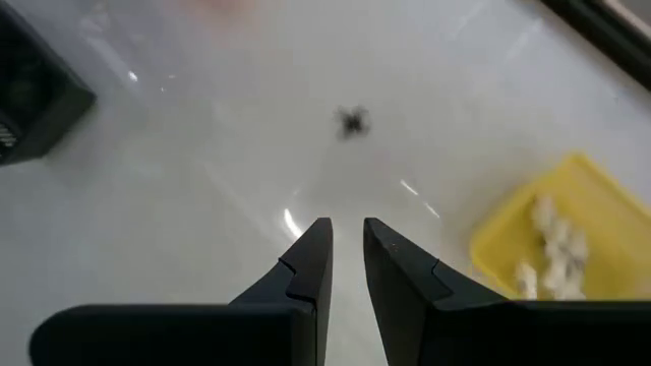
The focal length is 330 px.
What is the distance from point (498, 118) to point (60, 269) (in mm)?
450

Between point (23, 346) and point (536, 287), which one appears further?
point (23, 346)

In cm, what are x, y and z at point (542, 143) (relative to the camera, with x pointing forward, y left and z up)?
(29.4, -19.7, 3.5)

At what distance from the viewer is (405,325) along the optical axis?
0.072 m

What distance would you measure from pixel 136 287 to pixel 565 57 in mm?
455

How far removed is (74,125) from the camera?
0.329 metres

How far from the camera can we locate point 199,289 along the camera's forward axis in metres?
0.319

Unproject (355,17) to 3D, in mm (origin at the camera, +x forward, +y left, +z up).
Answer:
(308, -30, 154)

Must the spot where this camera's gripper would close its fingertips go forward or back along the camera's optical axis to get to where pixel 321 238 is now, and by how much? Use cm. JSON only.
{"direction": "back", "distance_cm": 2.1}

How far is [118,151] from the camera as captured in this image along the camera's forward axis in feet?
1.070

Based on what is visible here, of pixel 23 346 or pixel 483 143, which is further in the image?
pixel 23 346

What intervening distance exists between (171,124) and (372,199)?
0.207m

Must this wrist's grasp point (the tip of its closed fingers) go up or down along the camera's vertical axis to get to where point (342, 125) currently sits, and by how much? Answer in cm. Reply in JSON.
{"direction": "up", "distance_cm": 7.2}

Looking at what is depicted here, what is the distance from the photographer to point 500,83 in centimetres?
29.7

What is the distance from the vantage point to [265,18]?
0.314m

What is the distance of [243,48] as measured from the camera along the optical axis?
0.316 metres

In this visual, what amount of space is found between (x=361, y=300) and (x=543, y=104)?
0.795ft

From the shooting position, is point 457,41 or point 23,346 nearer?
point 457,41

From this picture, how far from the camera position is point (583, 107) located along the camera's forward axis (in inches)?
11.49

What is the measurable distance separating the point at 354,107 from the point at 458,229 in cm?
14.6

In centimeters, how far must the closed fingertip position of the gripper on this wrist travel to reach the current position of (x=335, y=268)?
20.9

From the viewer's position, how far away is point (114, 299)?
32.6 cm

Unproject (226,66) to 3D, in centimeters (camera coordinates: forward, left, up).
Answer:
(31.7, 9.3, 11.2)

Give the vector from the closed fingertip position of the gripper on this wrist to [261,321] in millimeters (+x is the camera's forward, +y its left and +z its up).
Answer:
(-75, 17, 4)

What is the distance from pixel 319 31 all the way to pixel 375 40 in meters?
0.053
